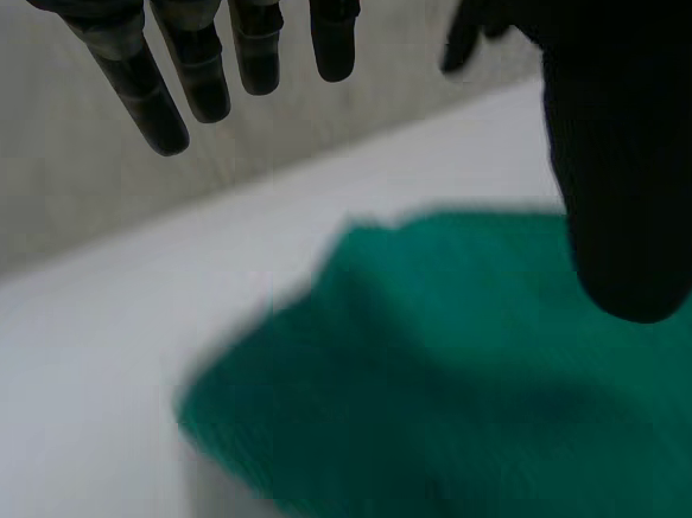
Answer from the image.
Operator: Depth estimate for pixel <107, 208>, please. (in centimetres) No need to be exact. Number only.
Robot: 61
Operator: Depth estimate for pixel <348, 117>, please. (in centimetres) No need to be exact. Number only.
Robot: 72
Operator: Depth estimate for pixel <56, 49>, please. (in centimetres) No need to be exact. Number only.
Robot: 53
